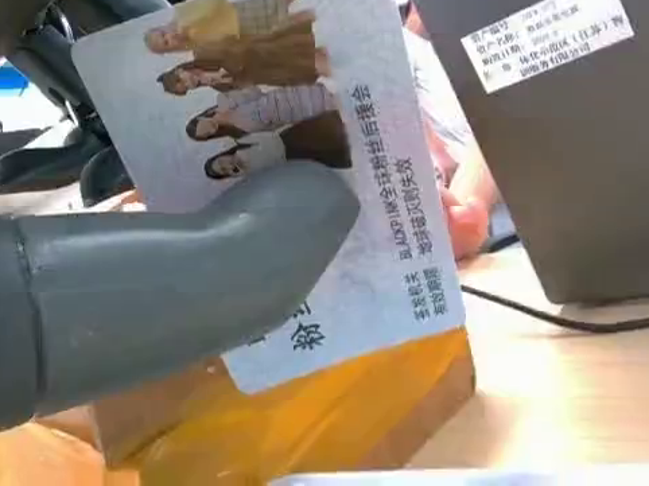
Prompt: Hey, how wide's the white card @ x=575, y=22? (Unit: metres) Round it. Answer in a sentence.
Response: The white card @ x=575, y=22 has a width of 0.03 metres.

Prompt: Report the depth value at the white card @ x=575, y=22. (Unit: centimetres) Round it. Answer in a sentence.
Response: From where the picture was taken, the white card @ x=575, y=22 is about 25 centimetres away.

